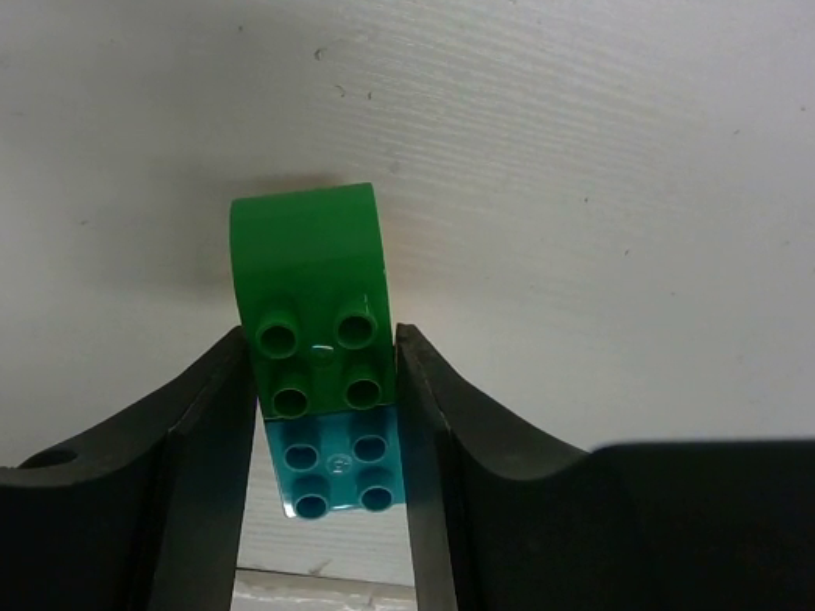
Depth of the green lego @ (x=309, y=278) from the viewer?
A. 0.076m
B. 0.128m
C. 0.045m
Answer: B. 0.128m
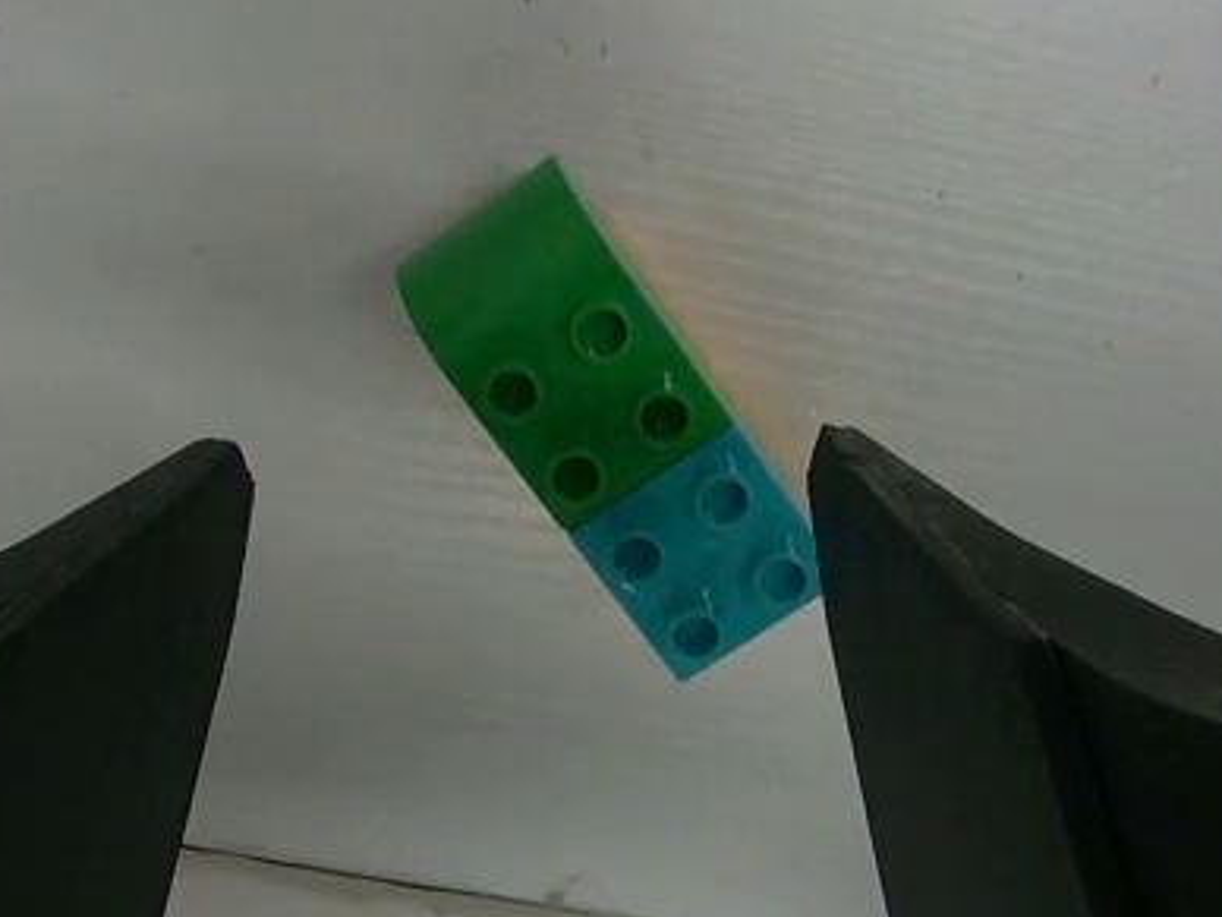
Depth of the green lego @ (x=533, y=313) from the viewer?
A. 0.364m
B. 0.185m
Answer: B. 0.185m
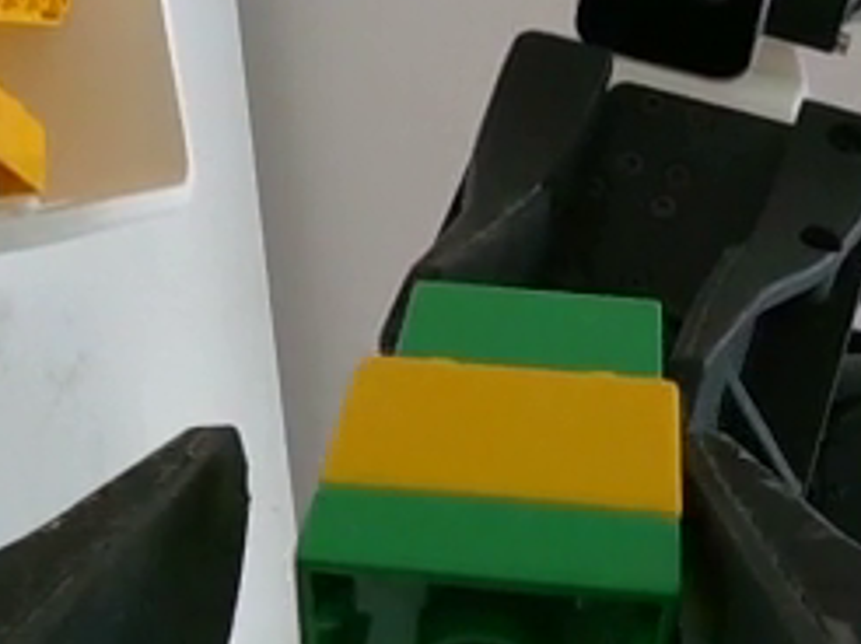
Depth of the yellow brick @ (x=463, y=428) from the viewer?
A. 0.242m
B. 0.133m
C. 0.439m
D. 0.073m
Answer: B. 0.133m
